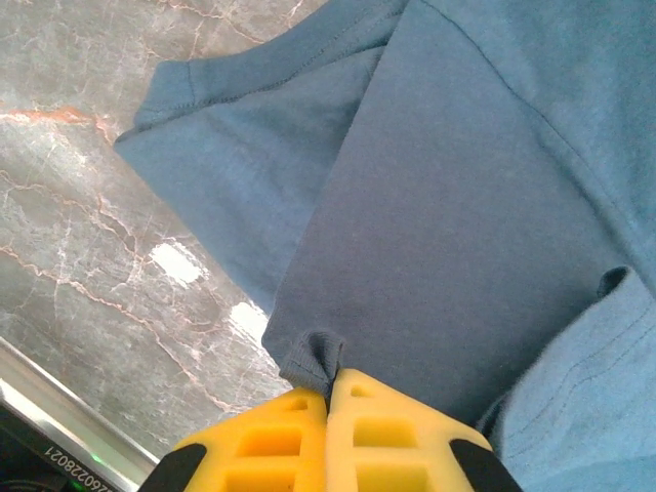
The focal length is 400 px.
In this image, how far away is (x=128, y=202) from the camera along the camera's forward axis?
0.621 ft

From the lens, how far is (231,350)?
20.3cm

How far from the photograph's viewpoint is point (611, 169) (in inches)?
7.29

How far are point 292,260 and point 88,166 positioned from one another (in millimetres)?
105

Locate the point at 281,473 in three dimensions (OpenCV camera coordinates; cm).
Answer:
(-0.6, 3.5, 6.2)

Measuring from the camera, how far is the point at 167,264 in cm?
19.5

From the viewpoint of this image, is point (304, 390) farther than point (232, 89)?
No

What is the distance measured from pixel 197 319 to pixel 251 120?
0.327 ft

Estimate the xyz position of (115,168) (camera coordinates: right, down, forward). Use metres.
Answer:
(-0.097, -0.036, 0.186)

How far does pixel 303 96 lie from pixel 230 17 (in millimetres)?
46

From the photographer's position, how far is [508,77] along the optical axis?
182 millimetres

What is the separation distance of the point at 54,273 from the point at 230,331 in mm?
91

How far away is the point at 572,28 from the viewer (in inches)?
6.90

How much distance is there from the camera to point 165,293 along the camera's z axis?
0.198 m

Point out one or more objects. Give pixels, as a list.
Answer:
- blue cloth [313, 355]

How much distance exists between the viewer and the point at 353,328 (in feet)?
0.629

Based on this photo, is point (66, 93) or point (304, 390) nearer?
point (304, 390)
